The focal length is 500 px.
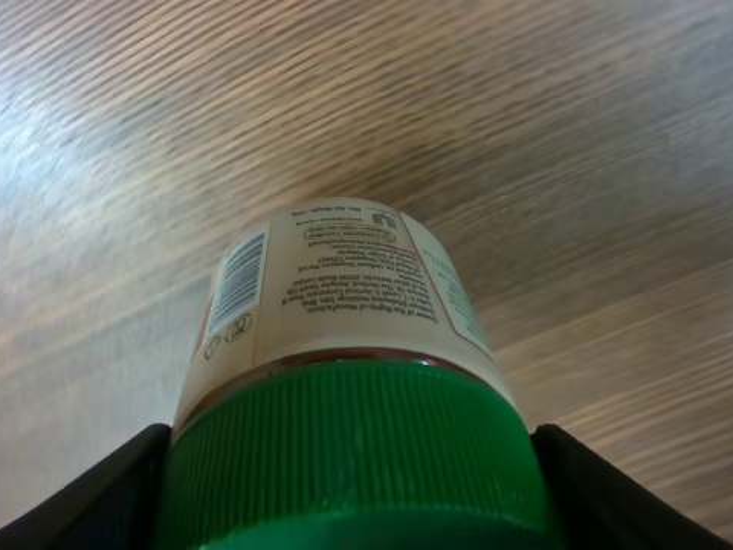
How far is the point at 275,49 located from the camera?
146 mm

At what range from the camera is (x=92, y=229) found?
164mm

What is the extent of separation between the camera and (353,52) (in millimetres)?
149

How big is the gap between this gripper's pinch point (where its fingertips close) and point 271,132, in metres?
0.104

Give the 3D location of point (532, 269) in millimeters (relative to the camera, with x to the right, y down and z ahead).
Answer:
(62, -2, 186)

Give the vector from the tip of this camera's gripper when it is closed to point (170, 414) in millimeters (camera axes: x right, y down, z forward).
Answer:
(-77, 23, 105)

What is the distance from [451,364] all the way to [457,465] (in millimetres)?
20

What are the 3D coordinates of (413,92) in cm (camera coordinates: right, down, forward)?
(1.5, -5.7, 15.5)

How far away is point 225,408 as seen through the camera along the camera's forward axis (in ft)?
0.241

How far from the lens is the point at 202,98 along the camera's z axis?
15.0cm

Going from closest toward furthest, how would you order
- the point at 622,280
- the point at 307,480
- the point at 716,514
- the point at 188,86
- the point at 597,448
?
the point at 307,480 → the point at 188,86 → the point at 622,280 → the point at 597,448 → the point at 716,514

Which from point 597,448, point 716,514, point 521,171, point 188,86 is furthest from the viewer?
point 716,514

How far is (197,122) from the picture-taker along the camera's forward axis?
0.153 m

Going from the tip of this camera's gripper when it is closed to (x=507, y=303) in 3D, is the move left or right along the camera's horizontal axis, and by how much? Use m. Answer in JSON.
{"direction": "right", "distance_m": 0.057}

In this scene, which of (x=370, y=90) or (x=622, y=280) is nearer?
(x=370, y=90)

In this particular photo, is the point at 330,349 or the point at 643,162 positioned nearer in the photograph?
the point at 330,349

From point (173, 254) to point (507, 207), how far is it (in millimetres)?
118

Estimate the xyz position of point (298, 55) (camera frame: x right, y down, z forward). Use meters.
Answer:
(-0.020, -0.066, 0.148)

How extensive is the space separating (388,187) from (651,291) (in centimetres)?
11.4

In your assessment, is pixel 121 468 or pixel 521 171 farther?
pixel 521 171

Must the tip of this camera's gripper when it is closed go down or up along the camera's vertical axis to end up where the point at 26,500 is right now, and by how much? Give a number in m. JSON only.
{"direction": "down", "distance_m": 0.065}

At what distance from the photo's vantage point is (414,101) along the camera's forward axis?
0.156m

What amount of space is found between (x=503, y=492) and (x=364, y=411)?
0.84 inches

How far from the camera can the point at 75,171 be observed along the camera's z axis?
156 millimetres

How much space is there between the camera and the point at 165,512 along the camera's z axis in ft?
0.235

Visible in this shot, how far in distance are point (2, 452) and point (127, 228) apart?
0.392ft

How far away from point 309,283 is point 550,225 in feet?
0.386
